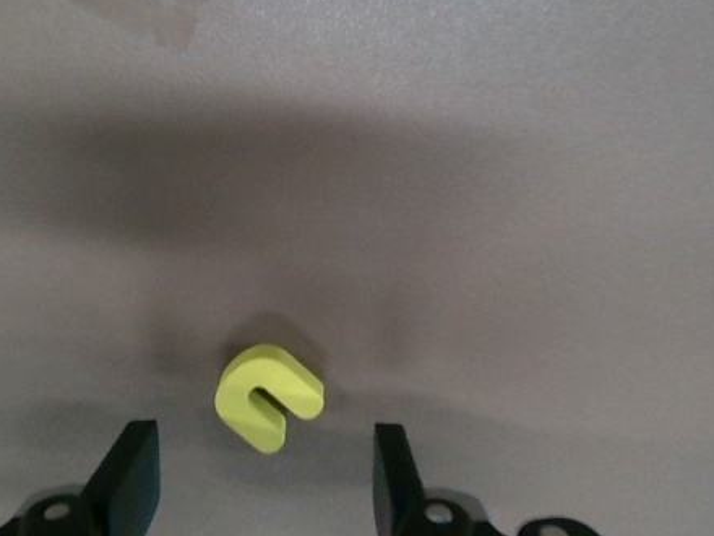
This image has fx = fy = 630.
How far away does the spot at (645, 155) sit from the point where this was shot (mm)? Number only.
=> 157
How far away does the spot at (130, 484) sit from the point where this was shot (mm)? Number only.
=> 134
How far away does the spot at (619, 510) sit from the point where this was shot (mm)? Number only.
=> 190
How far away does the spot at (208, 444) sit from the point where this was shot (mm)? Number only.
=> 174
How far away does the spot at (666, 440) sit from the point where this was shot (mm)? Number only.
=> 183
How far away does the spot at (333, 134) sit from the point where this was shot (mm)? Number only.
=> 150
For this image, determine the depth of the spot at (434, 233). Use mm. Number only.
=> 159
